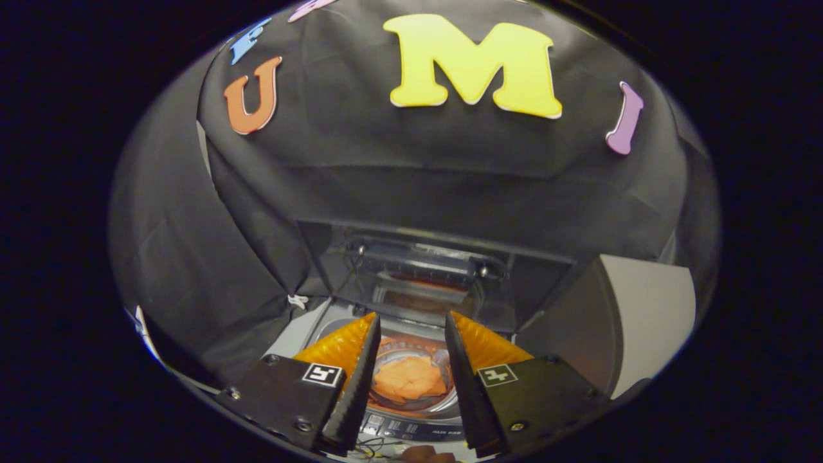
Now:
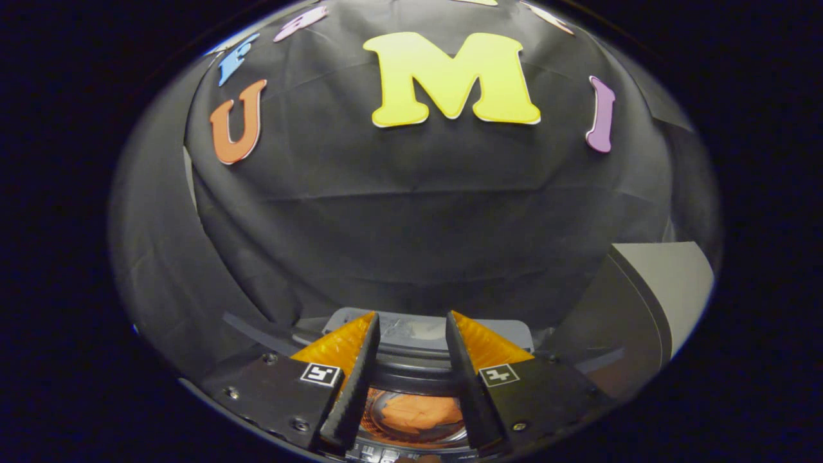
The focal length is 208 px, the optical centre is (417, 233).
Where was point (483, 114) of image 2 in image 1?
[503, 102]
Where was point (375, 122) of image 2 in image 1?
[393, 100]
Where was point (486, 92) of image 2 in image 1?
[509, 81]
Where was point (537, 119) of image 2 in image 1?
[558, 114]
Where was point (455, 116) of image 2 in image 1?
[474, 101]
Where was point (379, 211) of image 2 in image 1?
[391, 183]
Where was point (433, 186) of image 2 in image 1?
[445, 165]
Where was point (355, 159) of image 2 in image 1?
[371, 133]
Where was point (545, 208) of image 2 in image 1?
[552, 198]
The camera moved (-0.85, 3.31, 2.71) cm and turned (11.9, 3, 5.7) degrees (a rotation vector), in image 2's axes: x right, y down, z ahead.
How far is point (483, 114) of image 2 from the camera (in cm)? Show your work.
Same point in image 1: (503, 102)
Lens distortion: too large to triangulate
Depth ≈ 35.3 cm
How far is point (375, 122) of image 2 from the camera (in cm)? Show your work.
Same point in image 1: (393, 100)
Lens distortion: too large to triangulate
Depth ≈ 37.6 cm
